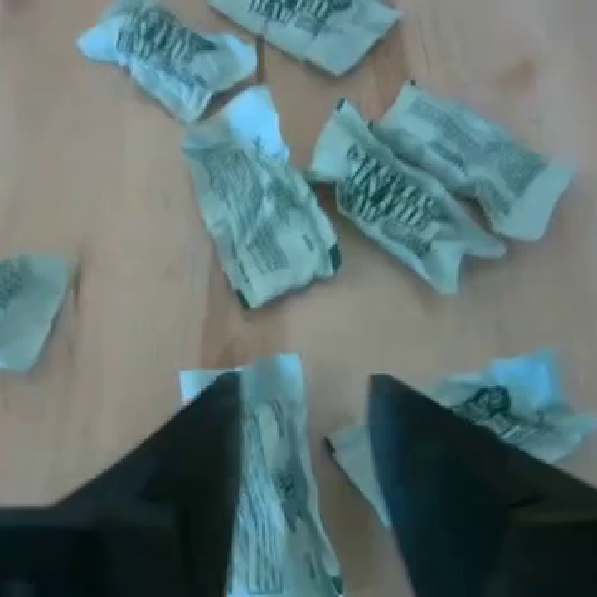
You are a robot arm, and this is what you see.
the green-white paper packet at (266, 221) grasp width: 3 cm
